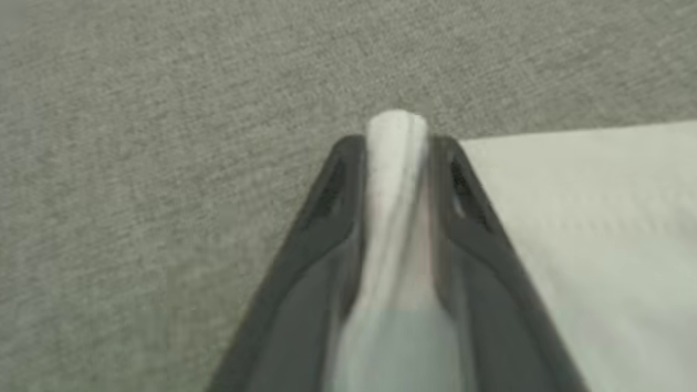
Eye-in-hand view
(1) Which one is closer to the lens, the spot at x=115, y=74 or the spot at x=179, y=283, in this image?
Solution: the spot at x=179, y=283
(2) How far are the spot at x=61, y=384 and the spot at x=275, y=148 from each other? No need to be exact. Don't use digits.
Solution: five centimetres
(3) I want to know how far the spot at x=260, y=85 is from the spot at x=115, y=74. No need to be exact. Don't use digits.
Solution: three centimetres
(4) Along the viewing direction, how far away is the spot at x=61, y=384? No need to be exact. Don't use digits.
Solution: nine centimetres
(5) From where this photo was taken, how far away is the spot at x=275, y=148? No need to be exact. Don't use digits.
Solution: ten centimetres
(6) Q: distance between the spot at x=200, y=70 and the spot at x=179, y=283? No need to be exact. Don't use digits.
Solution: four centimetres
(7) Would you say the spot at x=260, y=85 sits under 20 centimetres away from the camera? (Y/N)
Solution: Y
